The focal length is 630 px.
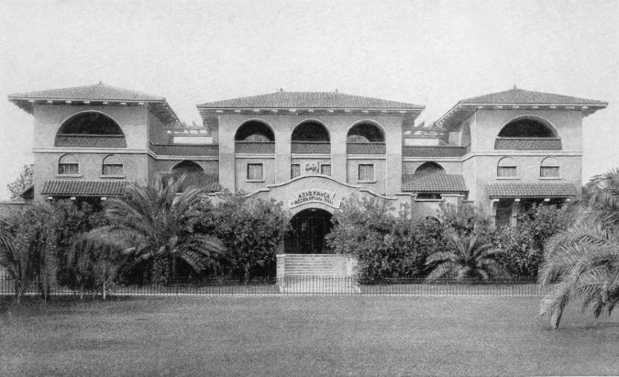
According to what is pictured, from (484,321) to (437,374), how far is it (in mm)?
7452

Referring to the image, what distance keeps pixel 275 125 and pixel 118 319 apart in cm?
2315

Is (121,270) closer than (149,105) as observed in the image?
Yes

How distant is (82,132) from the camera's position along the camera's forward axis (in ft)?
133

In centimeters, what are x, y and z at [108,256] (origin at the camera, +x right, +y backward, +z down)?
(-820, -2578, 277)

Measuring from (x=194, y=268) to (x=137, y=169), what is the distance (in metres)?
12.1

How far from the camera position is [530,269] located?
31625 mm

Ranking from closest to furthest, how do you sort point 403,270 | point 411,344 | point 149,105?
1. point 411,344
2. point 403,270
3. point 149,105

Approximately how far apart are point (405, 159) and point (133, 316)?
2667 cm

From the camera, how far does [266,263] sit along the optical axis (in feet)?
108

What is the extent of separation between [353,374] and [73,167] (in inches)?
1219

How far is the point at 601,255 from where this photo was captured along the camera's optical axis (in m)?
14.7

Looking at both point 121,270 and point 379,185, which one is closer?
point 121,270

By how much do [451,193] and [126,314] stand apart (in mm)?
25668

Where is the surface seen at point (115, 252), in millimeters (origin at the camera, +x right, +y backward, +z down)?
(-8147, -26453, 2690)

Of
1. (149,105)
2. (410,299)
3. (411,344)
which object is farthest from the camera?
(149,105)

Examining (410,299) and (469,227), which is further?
(469,227)

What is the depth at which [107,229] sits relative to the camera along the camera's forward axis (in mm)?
28953

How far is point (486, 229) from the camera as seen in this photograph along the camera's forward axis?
3147cm

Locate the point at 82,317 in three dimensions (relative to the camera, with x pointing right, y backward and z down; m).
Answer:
(-6.91, -19.27, 3.95)

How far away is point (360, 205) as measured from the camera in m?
33.4

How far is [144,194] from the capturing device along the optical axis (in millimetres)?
29344

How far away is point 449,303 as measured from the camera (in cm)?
2375
